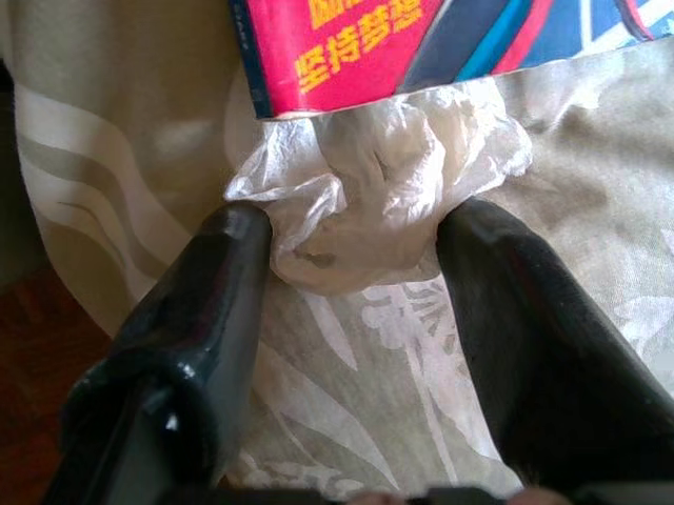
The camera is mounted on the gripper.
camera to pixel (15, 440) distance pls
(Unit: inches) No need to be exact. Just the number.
33
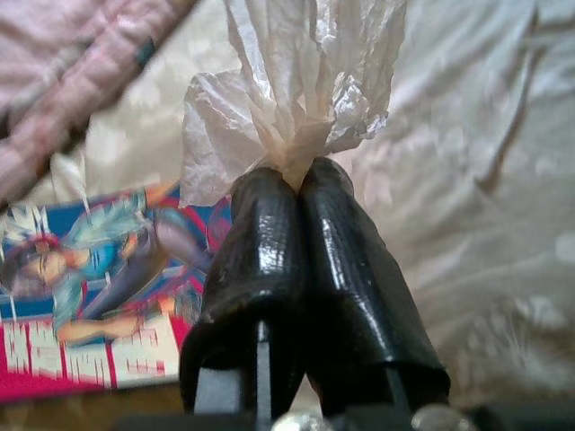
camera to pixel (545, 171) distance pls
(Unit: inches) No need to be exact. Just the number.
11
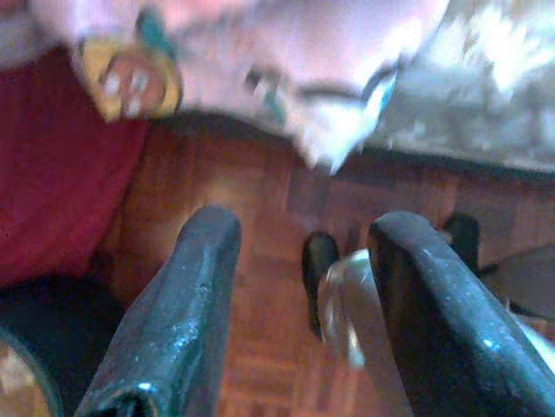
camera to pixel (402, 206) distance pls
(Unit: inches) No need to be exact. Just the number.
26
